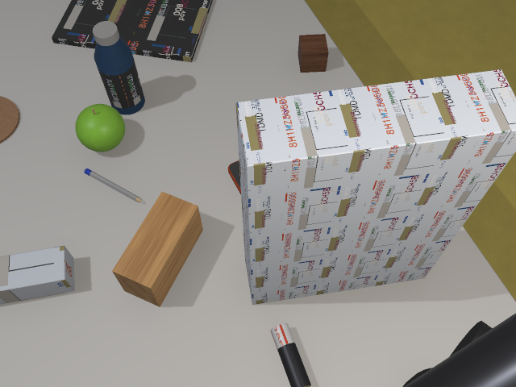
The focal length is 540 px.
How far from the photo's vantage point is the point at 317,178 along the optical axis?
1.319 ft

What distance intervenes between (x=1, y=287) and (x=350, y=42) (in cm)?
153.0

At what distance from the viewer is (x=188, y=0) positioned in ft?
2.87

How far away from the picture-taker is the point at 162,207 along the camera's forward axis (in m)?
0.62

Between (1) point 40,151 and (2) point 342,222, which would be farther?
(1) point 40,151

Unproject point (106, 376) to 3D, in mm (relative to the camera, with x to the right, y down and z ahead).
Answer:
(-165, 200, 587)

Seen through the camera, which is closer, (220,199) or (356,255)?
(356,255)

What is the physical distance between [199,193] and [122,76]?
7.21 inches

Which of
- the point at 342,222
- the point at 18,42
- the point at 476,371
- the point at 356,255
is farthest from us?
the point at 18,42

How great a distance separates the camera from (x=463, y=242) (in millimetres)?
667

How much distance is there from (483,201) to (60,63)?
1206mm

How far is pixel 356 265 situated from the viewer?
571 mm

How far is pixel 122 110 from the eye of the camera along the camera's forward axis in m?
0.76

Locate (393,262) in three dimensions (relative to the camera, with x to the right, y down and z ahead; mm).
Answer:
(145, 74, 579)

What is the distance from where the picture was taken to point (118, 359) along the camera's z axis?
23.49 inches

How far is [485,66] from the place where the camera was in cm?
179.9

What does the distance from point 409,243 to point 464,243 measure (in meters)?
0.16
